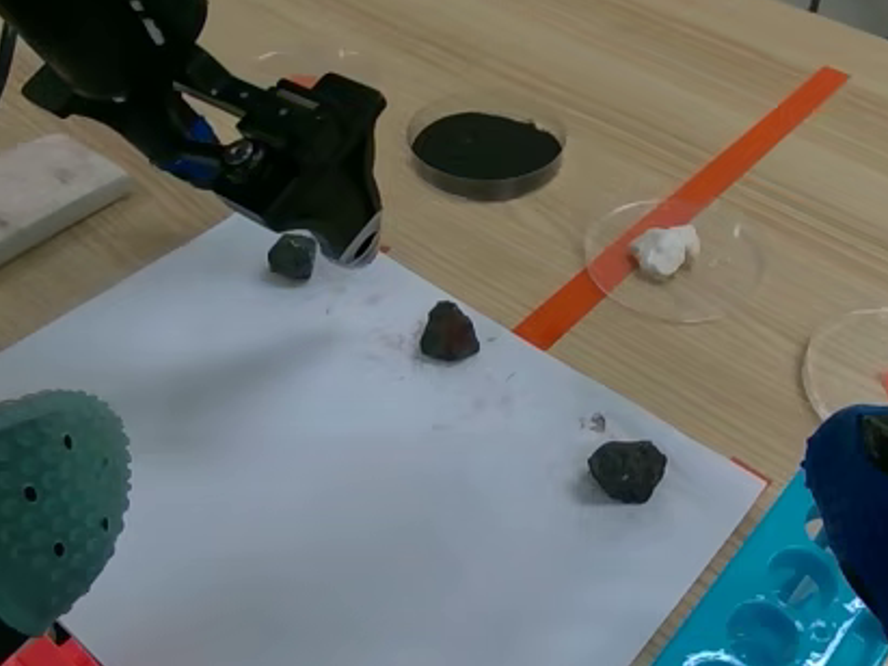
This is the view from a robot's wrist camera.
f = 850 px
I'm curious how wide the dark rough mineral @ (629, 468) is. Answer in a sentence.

The estimated width of the dark rough mineral @ (629, 468) is 3 cm.

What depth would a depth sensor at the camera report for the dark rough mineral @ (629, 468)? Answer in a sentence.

Seen from the camera, the dark rough mineral @ (629, 468) lies at a depth of 33 cm.

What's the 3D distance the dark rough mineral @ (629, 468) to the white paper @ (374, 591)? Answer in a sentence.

Going straight from the dark rough mineral @ (629, 468) to the white paper @ (374, 591) covers 11 cm.

